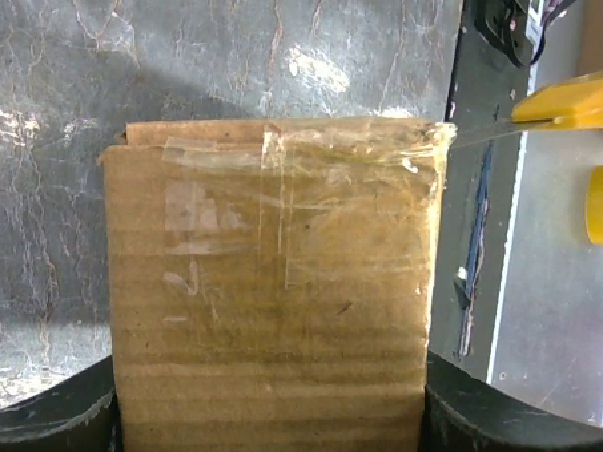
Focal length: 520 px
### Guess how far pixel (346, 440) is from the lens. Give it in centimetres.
8.2

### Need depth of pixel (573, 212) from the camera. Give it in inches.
22.7

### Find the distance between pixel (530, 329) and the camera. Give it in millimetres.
509

